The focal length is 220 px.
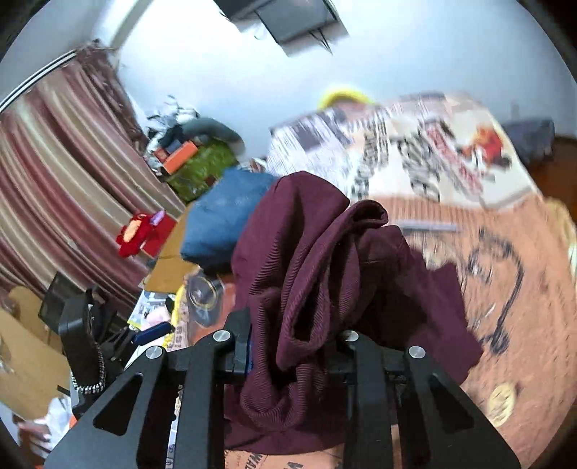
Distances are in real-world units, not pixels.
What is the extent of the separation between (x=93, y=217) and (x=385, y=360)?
1.894 m

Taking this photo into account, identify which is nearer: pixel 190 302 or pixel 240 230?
pixel 240 230

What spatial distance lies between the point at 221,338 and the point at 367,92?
149.2 centimetres

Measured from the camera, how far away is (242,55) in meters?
1.093

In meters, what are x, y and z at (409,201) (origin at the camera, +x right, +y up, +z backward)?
(0.219, 0.064, -0.331)

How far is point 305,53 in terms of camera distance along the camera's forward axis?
3.267 ft

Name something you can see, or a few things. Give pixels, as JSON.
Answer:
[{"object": "bed", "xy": [523, 289]}]

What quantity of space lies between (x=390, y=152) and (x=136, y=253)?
1.256 m

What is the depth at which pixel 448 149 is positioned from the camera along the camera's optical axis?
1.291 feet

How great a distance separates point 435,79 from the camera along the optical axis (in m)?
0.820

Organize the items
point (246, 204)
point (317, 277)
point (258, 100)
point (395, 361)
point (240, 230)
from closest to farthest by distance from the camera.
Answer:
point (395, 361)
point (317, 277)
point (240, 230)
point (246, 204)
point (258, 100)

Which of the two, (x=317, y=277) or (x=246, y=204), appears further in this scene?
(x=246, y=204)

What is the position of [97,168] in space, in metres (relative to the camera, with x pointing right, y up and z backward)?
(-1.485, 0.565, -1.267)

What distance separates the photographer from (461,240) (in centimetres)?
25.9

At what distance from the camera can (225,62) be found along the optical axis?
45.44 inches

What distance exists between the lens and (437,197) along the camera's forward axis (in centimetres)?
31.5

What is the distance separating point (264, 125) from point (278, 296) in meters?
1.686

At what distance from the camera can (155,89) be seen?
142.3 cm
